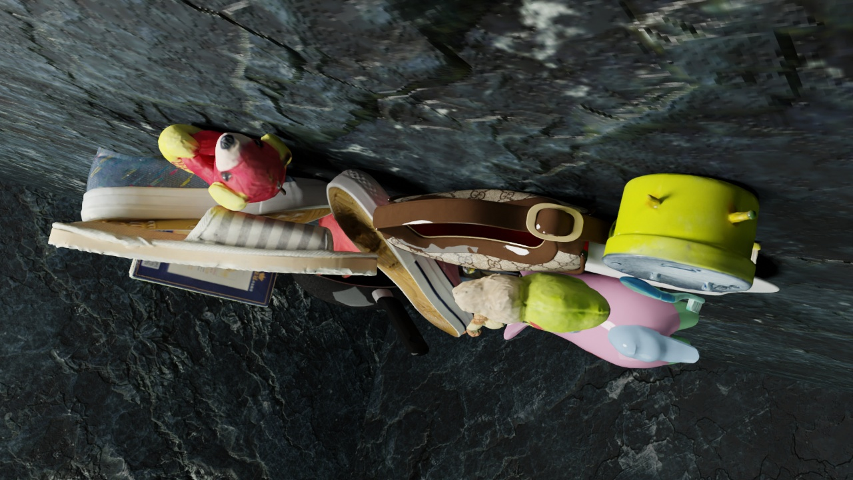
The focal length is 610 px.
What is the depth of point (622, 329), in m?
0.620
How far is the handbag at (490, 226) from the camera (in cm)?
44.2
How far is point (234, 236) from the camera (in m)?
0.503
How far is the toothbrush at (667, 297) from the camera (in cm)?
56.1
